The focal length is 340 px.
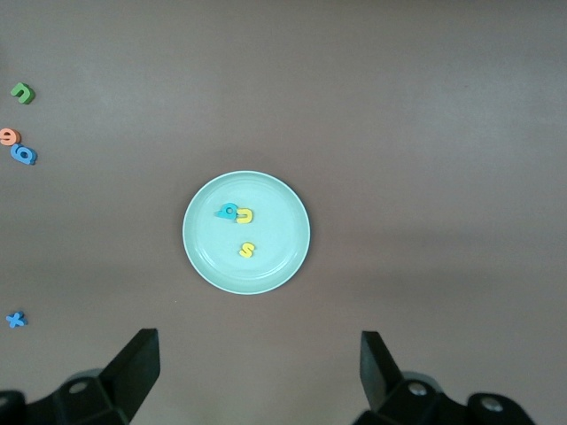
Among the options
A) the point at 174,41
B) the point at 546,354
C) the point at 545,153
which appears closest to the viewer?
the point at 174,41

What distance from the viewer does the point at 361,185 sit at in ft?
1.804

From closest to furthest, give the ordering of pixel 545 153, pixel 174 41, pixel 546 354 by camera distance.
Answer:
pixel 174 41, pixel 545 153, pixel 546 354

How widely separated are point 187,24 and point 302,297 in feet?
1.525

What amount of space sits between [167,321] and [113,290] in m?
0.105

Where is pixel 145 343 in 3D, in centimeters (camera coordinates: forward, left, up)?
(13.6, 5.6, -5.1)

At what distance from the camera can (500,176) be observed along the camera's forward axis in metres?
0.551

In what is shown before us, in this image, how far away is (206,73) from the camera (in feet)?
1.691

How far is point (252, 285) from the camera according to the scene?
56.2 centimetres

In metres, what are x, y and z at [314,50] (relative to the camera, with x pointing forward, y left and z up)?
(0.512, -0.042, 0.246)

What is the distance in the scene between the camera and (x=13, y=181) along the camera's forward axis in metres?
0.541

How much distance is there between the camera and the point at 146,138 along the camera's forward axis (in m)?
0.532

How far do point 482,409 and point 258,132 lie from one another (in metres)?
0.484

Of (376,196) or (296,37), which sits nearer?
(296,37)

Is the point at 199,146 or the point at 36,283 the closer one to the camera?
the point at 199,146

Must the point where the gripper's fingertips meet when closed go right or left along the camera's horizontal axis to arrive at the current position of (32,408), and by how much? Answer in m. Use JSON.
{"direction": "left", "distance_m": 0.066}

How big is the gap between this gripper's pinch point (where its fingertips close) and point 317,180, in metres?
0.405

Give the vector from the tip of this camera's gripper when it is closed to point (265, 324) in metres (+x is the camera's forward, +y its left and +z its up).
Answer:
(0.427, 0.024, -0.131)

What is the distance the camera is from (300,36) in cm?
50.8

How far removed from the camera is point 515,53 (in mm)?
517

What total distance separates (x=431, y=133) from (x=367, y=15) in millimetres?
202

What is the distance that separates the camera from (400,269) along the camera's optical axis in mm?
576

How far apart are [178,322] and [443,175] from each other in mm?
506

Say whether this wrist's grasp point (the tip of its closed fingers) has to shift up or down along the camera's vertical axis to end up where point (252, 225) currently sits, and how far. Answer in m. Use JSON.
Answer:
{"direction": "up", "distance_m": 0.041}

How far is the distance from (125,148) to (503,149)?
0.599 meters

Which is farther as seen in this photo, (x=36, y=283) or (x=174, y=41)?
(x=36, y=283)

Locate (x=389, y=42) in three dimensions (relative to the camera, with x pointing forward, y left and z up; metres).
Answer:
(0.511, -0.156, 0.258)
